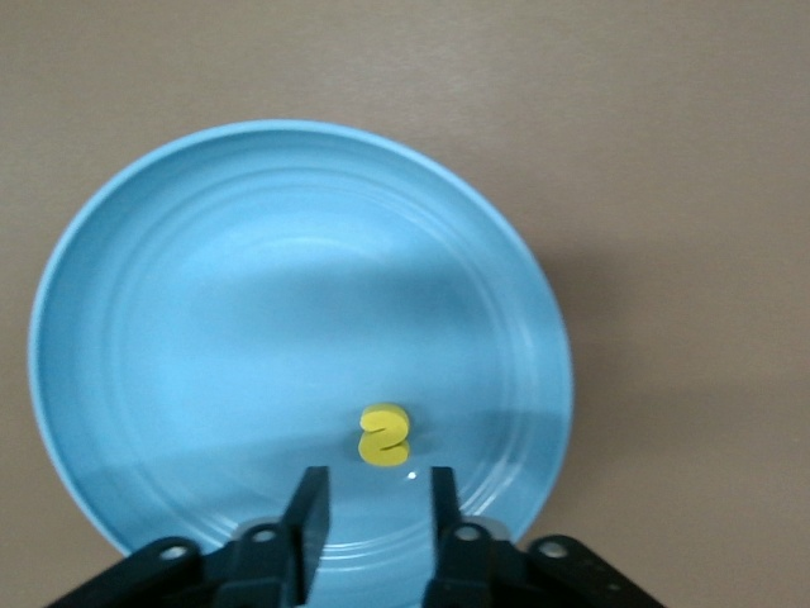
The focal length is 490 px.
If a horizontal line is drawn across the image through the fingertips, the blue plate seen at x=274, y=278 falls above it.
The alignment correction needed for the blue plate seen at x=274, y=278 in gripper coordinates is 0.04 metres to the left and 0.07 metres up.
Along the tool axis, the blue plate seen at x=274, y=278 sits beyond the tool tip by 0.03 metres.
